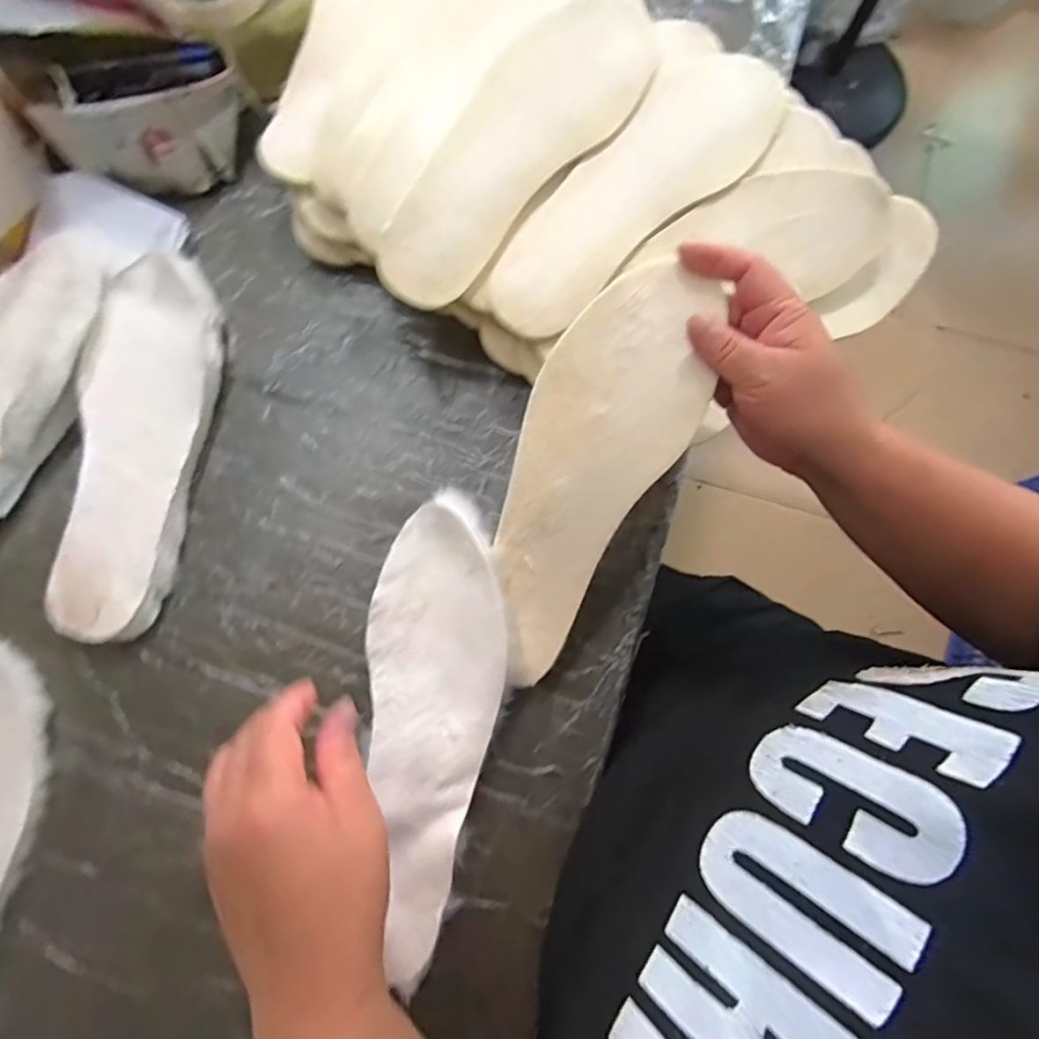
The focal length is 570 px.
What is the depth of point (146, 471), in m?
0.396
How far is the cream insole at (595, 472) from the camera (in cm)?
34.4
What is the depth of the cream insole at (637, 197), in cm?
40.0
